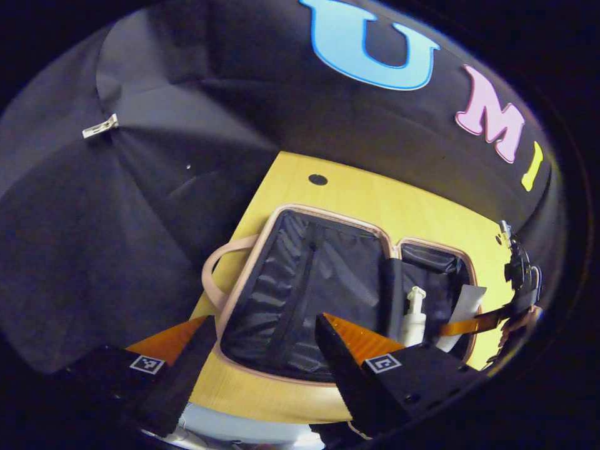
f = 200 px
The spot at column 205, row 118 has a depth from the camera of 452 millimeters.
In camera coordinates, the spot at column 369, row 195 has a depth of 567 millimeters.
In camera coordinates, the pump bottle at pixel column 414, row 315 has a depth of 271 millimeters.
The camera sees the spot at column 330, row 255 at a depth of 335 millimeters.
From the viewpoint of this photo, the spot at column 164, row 335 is 84 millimeters away.
The distance from the camera to the spot at column 272, row 170 comes out to 595 millimeters.
The spot at column 164, row 335 and the pump bottle at pixel column 414, row 315 are 351 millimeters apart.
